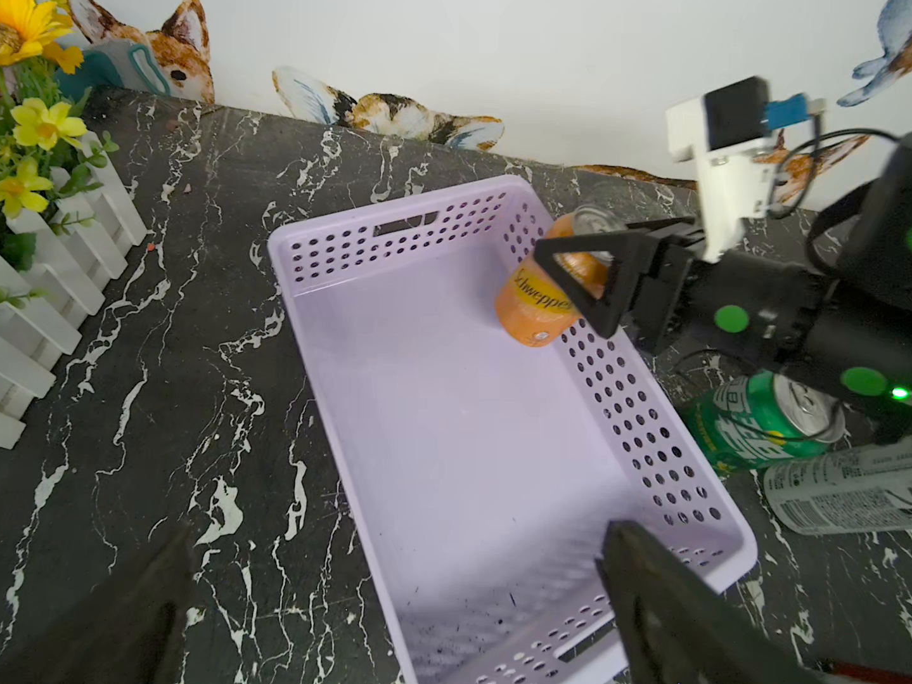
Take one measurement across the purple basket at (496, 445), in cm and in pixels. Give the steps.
True size: about 26.1 cm
Edge pixels: (345, 488), (659, 387)
Apparent size = sqrt((659 - 345)^2 + (488 - 387)^2) = 330 px
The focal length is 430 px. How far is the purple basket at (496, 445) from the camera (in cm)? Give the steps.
Distance = focal length * true size / apparent size = 430 * 26.1 / 330 = 34.0 cm
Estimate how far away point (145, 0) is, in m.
0.445
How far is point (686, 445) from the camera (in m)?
0.318
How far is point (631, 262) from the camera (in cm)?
28.2
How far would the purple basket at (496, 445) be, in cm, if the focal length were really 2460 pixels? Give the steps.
Distance = focal length * true size / apparent size = 2460 * 26.1 / 330 = 194.6 cm
